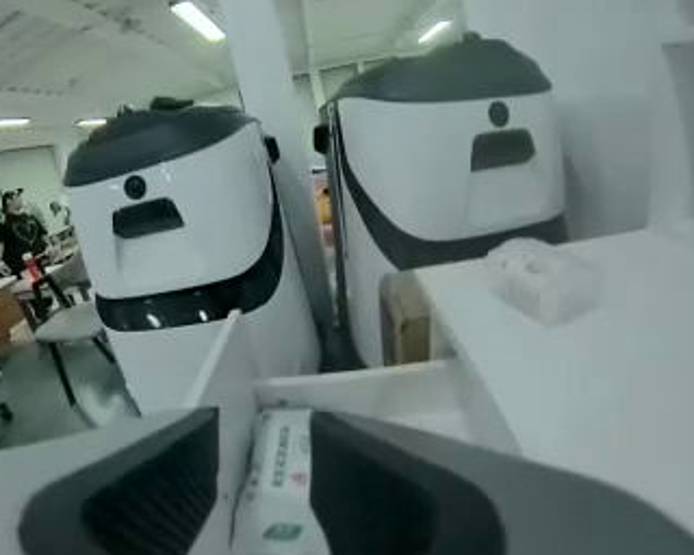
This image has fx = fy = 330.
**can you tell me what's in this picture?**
a gripper is reaching toward a white plastic pack with green print in an open white drawer, with two white and dark grey robot-like machines behind it and a clear-wrapped pack on the white surface to the right.

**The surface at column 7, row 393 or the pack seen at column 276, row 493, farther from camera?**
the surface at column 7, row 393

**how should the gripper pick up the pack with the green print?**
close the jaws gently on its sides and lift it straight up so the soft wrapping doesn't get crushed or torn.

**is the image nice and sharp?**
not really, it's fairly soft and blurry, with a dull greenish tint.

